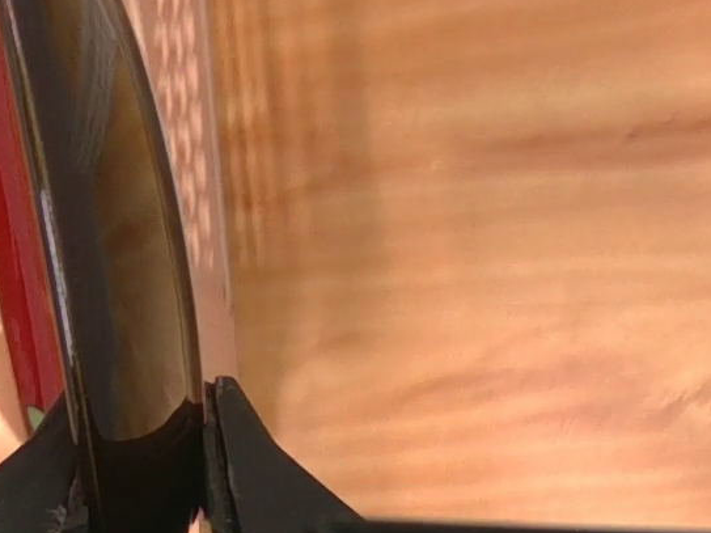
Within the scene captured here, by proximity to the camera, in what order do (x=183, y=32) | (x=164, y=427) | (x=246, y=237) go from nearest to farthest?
(x=164, y=427) → (x=183, y=32) → (x=246, y=237)

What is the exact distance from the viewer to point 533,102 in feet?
1.19

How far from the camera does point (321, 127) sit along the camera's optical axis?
1.218 feet

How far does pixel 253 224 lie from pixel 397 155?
0.220 ft

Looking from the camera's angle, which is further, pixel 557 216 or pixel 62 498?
pixel 557 216

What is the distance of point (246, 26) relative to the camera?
0.38 m

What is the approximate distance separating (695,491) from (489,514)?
0.07m

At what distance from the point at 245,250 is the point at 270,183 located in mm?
31

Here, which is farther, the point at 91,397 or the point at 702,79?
the point at 702,79

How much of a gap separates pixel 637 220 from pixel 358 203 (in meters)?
0.11

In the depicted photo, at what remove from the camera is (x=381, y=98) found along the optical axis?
370mm

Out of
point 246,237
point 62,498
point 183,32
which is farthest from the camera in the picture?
point 246,237

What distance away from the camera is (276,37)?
376 mm

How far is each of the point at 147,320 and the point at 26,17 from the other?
42mm

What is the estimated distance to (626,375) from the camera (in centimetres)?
35.1

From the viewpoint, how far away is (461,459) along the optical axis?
13.94 inches

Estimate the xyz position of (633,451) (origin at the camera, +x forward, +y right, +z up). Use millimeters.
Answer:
(349, 102, -70)

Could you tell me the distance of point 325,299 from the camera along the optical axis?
0.36 m

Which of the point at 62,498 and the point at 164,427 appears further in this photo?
the point at 164,427

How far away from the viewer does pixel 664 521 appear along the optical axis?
346mm

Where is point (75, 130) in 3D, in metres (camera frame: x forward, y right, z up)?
(0.103, -0.036, 0.018)

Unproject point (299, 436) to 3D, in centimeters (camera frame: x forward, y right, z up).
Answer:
(36.1, -2.5, -7.2)

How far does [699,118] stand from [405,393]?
152 millimetres
